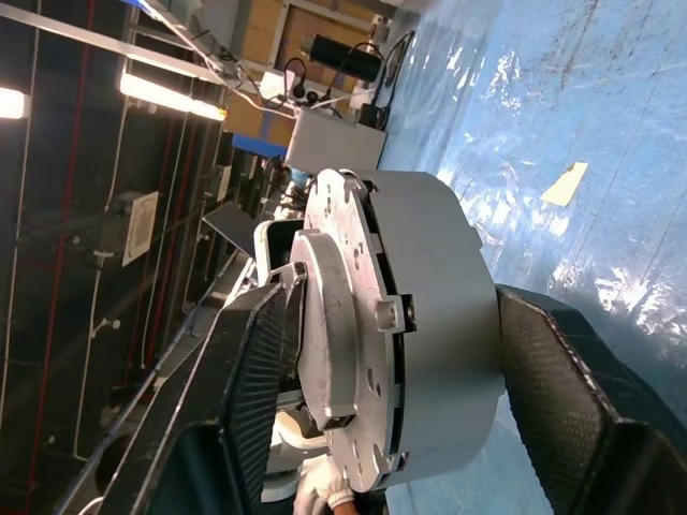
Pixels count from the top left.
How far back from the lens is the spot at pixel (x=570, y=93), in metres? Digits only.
0.250
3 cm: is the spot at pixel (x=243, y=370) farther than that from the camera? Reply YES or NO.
YES.
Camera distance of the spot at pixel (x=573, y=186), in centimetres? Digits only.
22.3
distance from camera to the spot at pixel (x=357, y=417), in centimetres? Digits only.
12.3
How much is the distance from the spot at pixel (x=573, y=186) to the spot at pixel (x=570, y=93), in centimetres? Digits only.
6.7
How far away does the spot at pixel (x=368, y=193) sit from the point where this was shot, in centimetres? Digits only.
10.5
